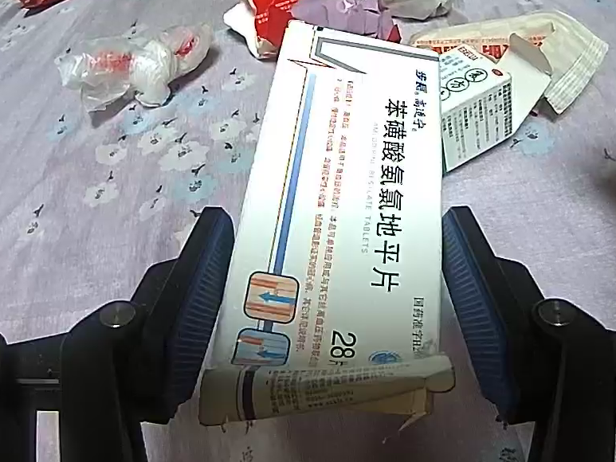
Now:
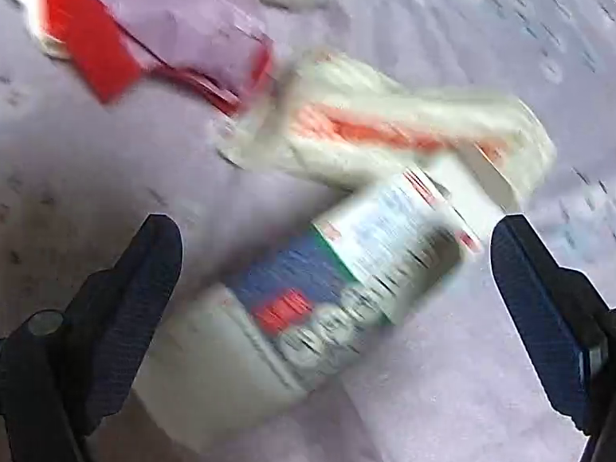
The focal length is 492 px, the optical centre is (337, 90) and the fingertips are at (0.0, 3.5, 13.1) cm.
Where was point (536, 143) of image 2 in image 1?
[577, 35]
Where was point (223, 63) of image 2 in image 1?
[362, 29]
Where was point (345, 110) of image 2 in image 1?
[436, 39]
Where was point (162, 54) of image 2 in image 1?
[322, 27]
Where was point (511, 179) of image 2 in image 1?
[549, 55]
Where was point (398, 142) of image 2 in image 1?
[473, 52]
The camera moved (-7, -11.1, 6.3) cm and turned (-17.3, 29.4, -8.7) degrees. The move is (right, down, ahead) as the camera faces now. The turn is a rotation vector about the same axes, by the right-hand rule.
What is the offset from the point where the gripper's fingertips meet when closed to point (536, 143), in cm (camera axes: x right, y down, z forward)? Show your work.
Match in image 1: (577, 35)
Lens distortion: significant, but it mostly cancels in the depth
Corrected for the turn = (577, 35) rotated by (17.3, -29.4, 8.7) degrees = (330, -95)
Parallax in y = -95 − 143 = -238 px
Pixels from centre = -95 − 90 = -185 px
Depth = (focal length × move down − pixels from centre × move ahead) / parallax = (492 × (-11.1) − (-185) × 6.3) / (-238) = (-5461.2 − (-1165.5)) / (-238) = -4295.7 / (-238) = 18.0 cm
Right of the camera ≈ 7.8 cm
Down from the camera ≈ 2.1 cm
From the fingertips = (right, down, depth) − fingertips = (7.8, 2.1, 18.0) − (0.0, 3.5, 13.1) = (7.8, -1.4, 4.9) cm
Between the fingers? no
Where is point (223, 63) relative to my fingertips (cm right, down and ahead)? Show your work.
Match in image 1: (362, 29)
Lens distortion: small
Corrected for the turn = (362, 29) rotated by (17.3, -29.4, 8.7) degrees = (105, -170)
Parallax in y = -170 − 63 = -233 px
Pixels from centre = -170 − 90 = -260 px
Depth = (focal length × move down − pixels from centre × move ahead) / parallax = (492 × (-11.1) − (-260) × 6.3) / (-233) = (-5461.2 − (-1638)) / (-233) = -3823.2 / (-233) = 16.4 cm
Right of the camera = (x − centre x) × depth / focal length = (223 − 337) × 16.4 / 492 = -3.8 cm
Down from the camera = (y − centre y) × depth / focal length = (63 − 90) × 16.4 / 492 = -0.9 cm
From the fingertips = (right, down, depth) − fingertips = (-3.8, -0.9, 16.4) − (0.0, 3.5, 13.1) = (-3.8, -4.4, 3.3) cm
Between the fingers? no
